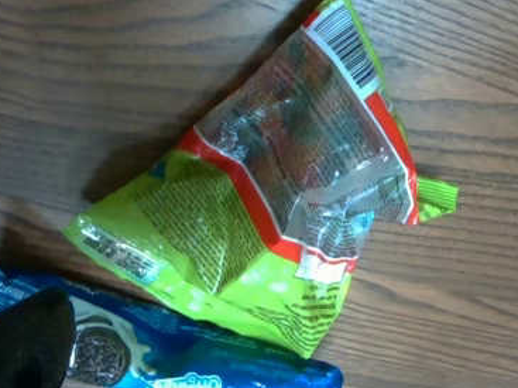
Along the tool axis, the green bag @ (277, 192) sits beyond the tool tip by four inches.
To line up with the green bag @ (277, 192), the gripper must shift left.
